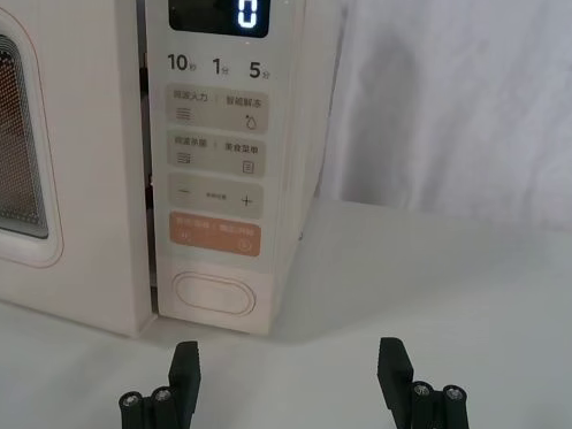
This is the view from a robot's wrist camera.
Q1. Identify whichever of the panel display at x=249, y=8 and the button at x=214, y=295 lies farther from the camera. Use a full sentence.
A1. Between the button at x=214, y=295 and the panel display at x=249, y=8, the one that lies farther from the camera is the button.

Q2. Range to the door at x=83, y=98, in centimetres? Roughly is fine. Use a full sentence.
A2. From where the picture was taken, the door at x=83, y=98 is about 24cm away.

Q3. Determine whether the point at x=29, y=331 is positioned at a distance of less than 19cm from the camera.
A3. no

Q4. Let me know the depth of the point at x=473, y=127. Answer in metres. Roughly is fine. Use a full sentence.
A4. The camera is separated from the point at x=473, y=127 by 0.57m.

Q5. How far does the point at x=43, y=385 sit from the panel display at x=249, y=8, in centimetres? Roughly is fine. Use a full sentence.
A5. The actual distance between the panel display at x=249, y=8 and the point at x=43, y=385 is close to 25cm.

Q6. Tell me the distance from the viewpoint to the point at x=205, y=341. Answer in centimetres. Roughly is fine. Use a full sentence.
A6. In this image, the depth of the point at x=205, y=341 is roughly 33cm.

